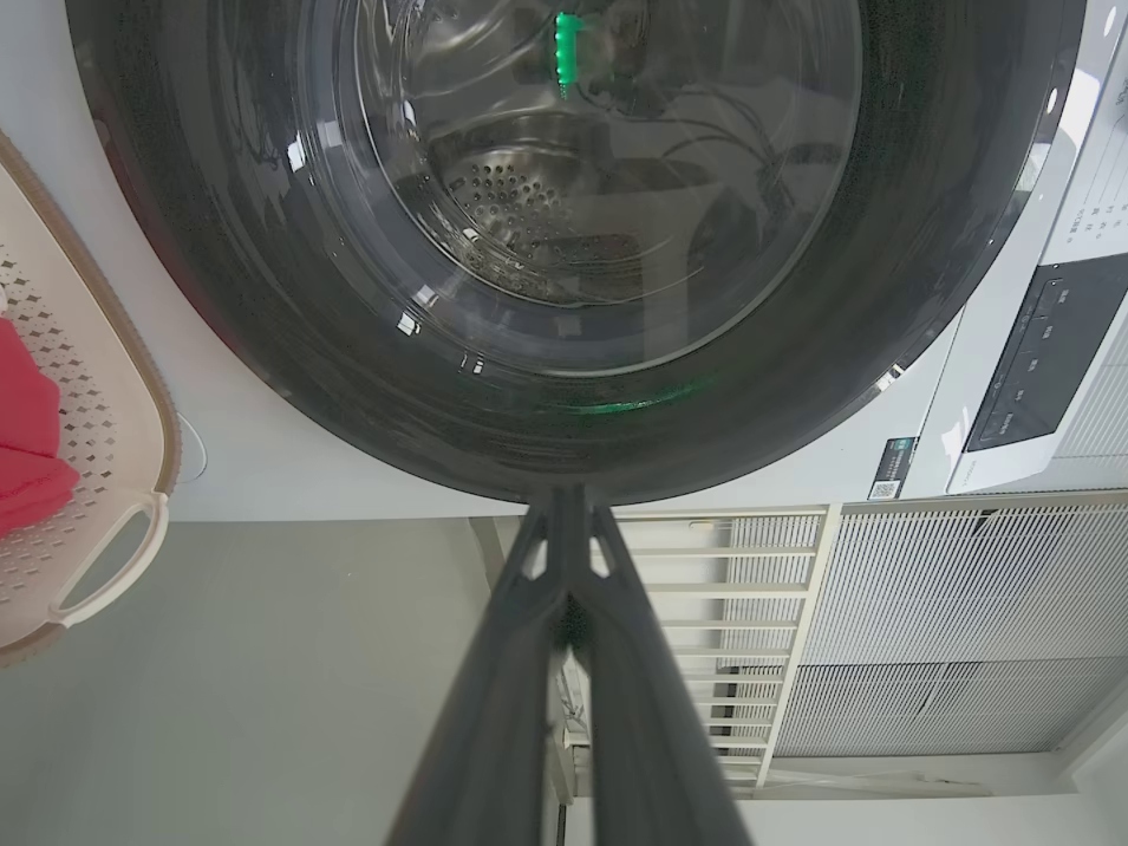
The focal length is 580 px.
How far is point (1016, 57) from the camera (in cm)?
25.4
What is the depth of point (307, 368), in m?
0.379
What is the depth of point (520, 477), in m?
0.422
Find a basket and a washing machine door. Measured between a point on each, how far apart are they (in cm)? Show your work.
Basket: pixel (131, 385), depth ≈ 41.7 cm
Washing machine door: pixel (284, 292), depth ≈ 35.2 cm
Difference in the image plane ≈ 15.9 cm
Depth difference = 41.7 - 35.2 = 6.5 cm
Straight-line distance = √(difference in the image plane² + depth difference²) = √(15.9² + 6.5²) = 17.2 cm
